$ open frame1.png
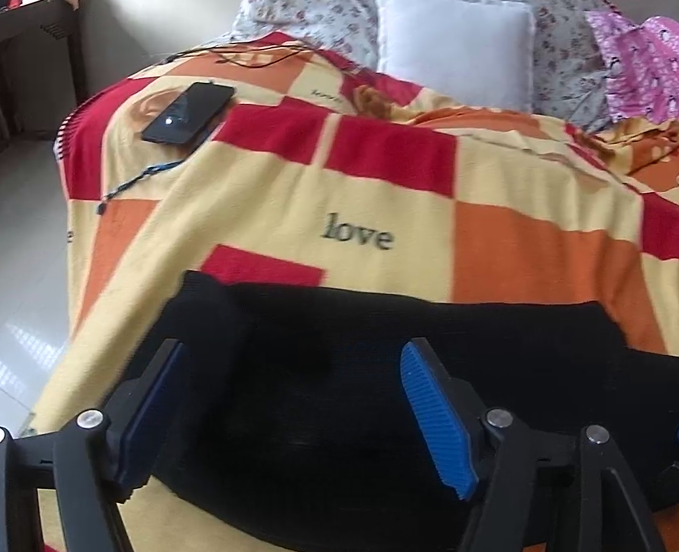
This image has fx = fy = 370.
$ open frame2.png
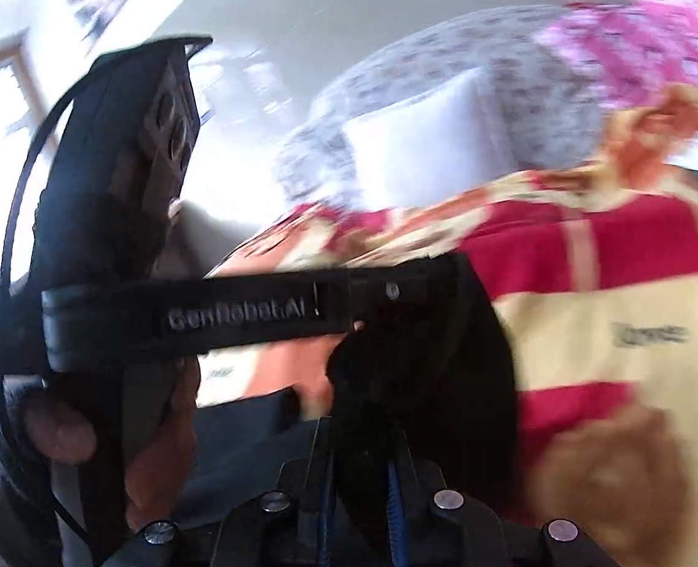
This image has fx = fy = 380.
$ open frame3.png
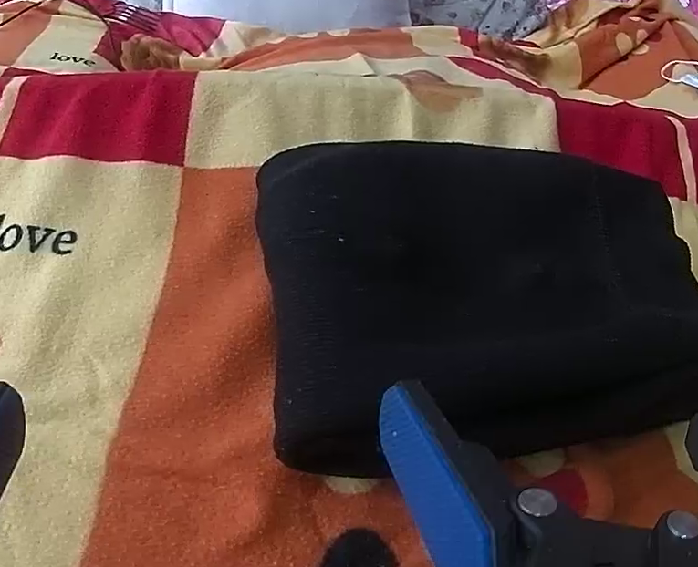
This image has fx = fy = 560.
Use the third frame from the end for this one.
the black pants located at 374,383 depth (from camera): 7.2 inches
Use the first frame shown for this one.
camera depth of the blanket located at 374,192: 11.9 inches
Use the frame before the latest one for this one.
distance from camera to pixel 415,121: 33.3 inches
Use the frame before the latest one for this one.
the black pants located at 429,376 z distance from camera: 4.9 inches
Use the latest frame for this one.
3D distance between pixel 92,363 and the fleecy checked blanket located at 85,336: 0.7 inches
